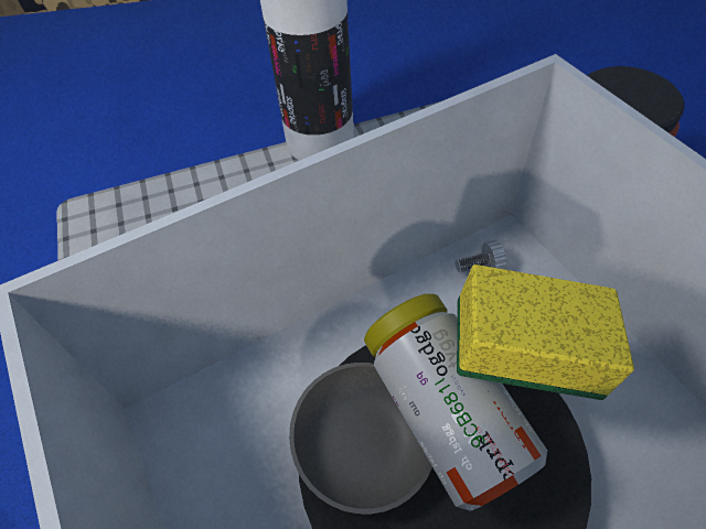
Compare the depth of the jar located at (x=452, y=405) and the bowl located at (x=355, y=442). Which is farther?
The bowl.
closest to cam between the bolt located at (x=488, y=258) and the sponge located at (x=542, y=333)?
The sponge.
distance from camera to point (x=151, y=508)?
369mm.
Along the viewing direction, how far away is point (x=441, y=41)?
716mm.
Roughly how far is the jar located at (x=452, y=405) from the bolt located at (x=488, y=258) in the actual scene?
189mm.
